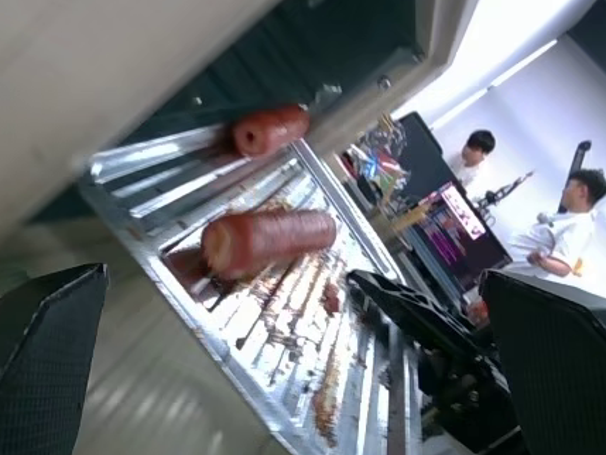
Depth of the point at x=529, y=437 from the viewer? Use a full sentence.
From the viewpoint of this photo, the point at x=529, y=437 is 8.6 centimeters away.
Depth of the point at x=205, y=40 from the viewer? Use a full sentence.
From the viewpoint of this photo, the point at x=205, y=40 is 10.5 centimeters away.
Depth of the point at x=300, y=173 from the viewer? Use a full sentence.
From the viewpoint of this photo, the point at x=300, y=173 is 39.9 centimeters away.
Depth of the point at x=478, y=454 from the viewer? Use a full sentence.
From the viewpoint of this photo, the point at x=478, y=454 is 29.1 centimeters away.
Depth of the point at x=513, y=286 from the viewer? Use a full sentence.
From the viewpoint of this photo, the point at x=513, y=286 is 9.7 centimeters away.
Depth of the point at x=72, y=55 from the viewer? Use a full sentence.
From the viewpoint of this photo, the point at x=72, y=55 is 9.6 centimeters away.
